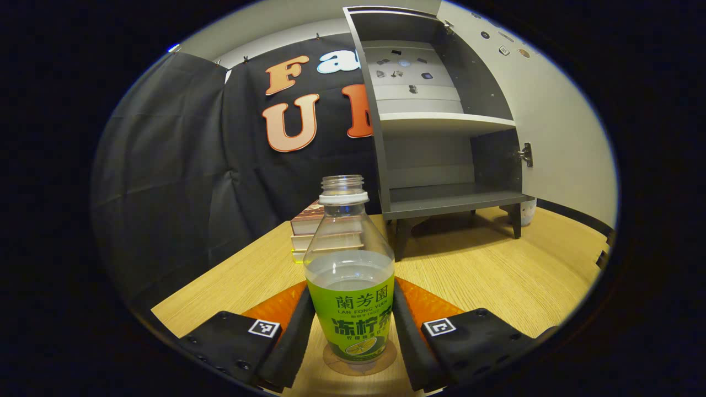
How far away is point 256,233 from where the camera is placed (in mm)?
880

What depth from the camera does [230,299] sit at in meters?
0.244

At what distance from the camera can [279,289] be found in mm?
302

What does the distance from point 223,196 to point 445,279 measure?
3.217 feet

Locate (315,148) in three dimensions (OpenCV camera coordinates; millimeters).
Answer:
(-160, -260, 735)

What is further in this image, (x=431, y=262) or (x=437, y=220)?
(x=437, y=220)

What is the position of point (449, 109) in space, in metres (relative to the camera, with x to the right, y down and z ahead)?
(0.368, -0.389, 0.509)

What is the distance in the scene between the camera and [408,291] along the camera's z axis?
107mm

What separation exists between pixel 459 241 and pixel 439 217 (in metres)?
0.204

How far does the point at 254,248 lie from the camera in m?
0.526

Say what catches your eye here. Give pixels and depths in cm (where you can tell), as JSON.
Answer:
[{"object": "clear bottle", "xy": [351, 286]}, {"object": "round brown coaster", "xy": [360, 369]}, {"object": "wooden table", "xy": [497, 275]}, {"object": "grey cabinet", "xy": [441, 192], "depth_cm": 41.8}]

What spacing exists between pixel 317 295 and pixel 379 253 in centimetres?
5.0

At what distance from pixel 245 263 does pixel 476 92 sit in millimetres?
941

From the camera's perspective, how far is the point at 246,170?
0.803 metres

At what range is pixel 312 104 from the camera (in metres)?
0.685

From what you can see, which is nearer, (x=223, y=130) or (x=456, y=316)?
(x=456, y=316)

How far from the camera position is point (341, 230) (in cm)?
10.2

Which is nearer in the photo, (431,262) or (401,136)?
(431,262)
